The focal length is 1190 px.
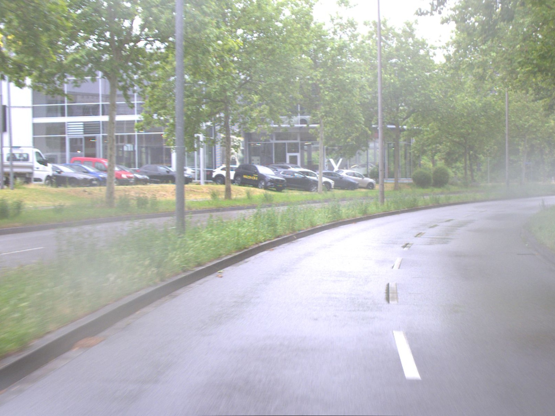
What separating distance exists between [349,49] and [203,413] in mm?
65833

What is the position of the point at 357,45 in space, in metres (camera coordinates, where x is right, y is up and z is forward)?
(4.90, 9.90, 72.83)

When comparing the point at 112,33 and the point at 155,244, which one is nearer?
the point at 155,244

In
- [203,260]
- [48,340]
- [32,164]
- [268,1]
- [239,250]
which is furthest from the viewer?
[32,164]

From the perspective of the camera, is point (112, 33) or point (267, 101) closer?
point (112, 33)

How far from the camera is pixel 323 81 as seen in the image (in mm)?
72743

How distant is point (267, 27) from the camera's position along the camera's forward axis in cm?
5852

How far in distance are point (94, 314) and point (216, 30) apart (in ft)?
112

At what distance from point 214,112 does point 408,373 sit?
54897 millimetres

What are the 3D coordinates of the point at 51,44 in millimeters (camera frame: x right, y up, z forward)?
(-7022, 5048, 36949)

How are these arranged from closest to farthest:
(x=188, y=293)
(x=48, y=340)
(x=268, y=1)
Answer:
(x=48, y=340), (x=188, y=293), (x=268, y=1)

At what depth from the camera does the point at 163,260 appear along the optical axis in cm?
1632

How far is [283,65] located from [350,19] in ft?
56.9

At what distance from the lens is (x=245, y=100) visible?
58.4 m

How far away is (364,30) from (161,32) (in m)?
35.8

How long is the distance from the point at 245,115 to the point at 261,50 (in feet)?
11.8

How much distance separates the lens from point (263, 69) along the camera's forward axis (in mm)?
64717

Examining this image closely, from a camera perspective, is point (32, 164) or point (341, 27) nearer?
point (32, 164)

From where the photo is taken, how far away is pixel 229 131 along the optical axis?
64.7 m

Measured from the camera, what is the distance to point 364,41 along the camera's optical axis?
75.4 metres

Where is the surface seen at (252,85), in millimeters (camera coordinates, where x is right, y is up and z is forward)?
(-1267, 6222, 60753)

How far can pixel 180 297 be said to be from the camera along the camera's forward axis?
16128 mm

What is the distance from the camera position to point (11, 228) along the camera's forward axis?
3259 cm
